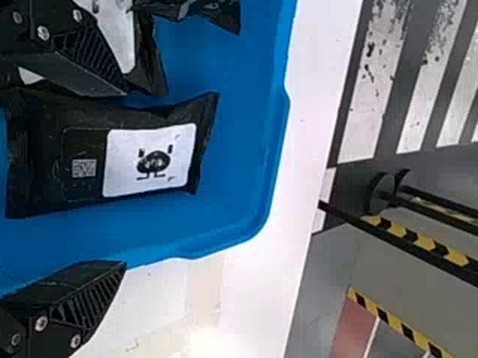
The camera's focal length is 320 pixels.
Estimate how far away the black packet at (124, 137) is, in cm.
20.7
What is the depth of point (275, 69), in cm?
23.1
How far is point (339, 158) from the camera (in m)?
1.88
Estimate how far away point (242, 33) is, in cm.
23.8
